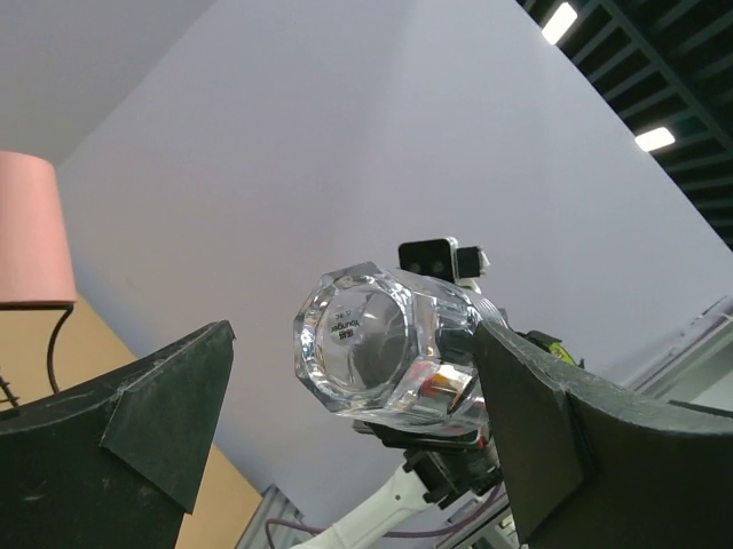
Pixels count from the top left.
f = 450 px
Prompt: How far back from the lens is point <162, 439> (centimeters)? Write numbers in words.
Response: ten centimetres

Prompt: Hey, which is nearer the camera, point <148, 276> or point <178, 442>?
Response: point <178, 442>

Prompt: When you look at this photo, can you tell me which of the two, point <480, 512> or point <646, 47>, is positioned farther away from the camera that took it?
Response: point <646, 47>

